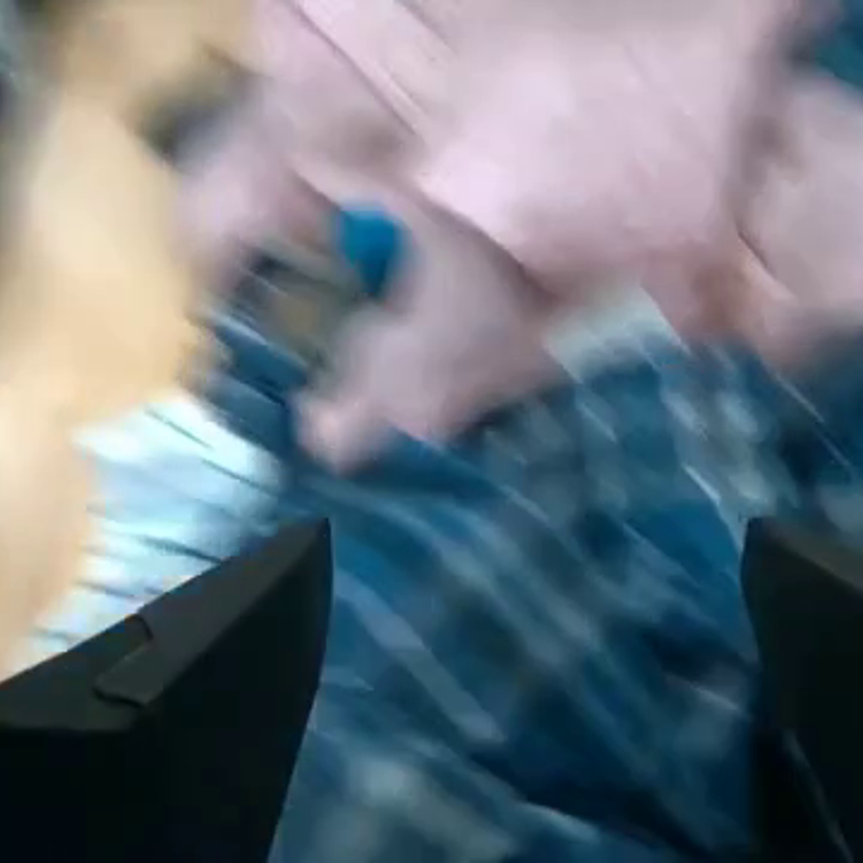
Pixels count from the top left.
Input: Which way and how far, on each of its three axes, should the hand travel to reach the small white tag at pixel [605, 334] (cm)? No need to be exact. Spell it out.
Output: Two centimetres right / one centimetre up / ten centimetres forward.
